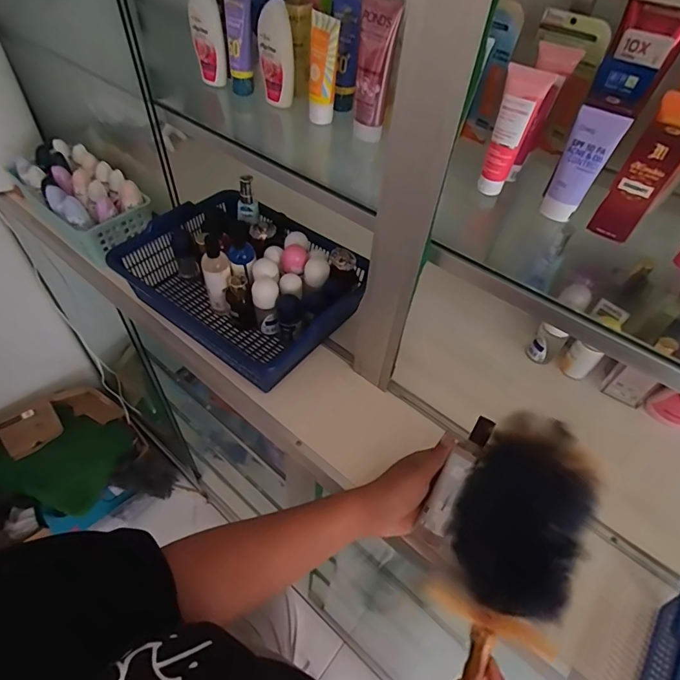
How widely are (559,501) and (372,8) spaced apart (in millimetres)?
555

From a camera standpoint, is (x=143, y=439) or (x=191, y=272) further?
(x=143, y=439)

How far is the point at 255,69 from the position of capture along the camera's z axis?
63.3 cm

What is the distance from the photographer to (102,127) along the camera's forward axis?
2.945 ft

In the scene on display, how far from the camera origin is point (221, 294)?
0.65 meters

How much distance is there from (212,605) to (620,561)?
1.430 feet

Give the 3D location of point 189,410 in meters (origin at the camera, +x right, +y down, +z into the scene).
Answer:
(-0.494, 0.230, 1.398)

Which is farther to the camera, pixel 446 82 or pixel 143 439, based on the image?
pixel 143 439

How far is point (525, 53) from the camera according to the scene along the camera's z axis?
1.776ft

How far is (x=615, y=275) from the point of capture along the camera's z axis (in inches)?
25.82

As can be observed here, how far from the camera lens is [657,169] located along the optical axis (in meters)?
0.41

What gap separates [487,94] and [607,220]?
0.22m

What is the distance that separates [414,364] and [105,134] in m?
0.81

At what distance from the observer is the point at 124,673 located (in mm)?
229

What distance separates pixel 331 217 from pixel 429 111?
496 millimetres

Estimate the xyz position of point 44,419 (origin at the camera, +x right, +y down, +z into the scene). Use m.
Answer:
(-0.882, 0.238, 1.248)

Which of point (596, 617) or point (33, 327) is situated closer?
point (596, 617)

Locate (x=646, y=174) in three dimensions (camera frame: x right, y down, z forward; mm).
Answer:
(285, -154, 421)

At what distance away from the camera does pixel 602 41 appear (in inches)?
19.06

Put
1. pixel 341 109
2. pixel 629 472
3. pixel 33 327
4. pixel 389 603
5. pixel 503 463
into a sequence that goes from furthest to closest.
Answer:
pixel 389 603, pixel 33 327, pixel 629 472, pixel 341 109, pixel 503 463

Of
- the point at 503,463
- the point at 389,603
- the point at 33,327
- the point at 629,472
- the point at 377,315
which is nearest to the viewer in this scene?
the point at 503,463

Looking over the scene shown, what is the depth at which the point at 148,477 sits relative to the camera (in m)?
1.36

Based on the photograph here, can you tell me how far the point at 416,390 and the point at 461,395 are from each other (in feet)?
0.26
